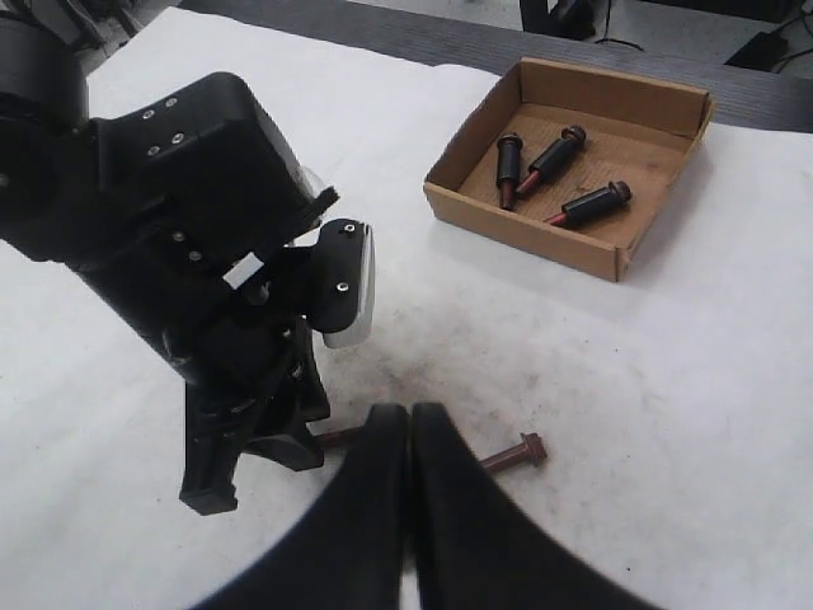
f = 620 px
Q1. As seen in the frame, should the brown cardboard box seen at column 644, row 123 be carried up or down to reach the copper-coloured bolt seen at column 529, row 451? Format: JSON
A1. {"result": "down"}

Q2. what sideways direction should the copper-coloured bolt move in to be centred in the image horizontally? Format: JSON
A2. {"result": "left"}

Q3. which direction does the brown cardboard box seen at column 644, row 123 have to move sideways to be centered in the pic? Format: JSON
A3. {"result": "left"}

Q4. Is the brown cardboard box seen at column 644, row 123 too wide for a 10cm grip? Format: JSON
A4. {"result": true}

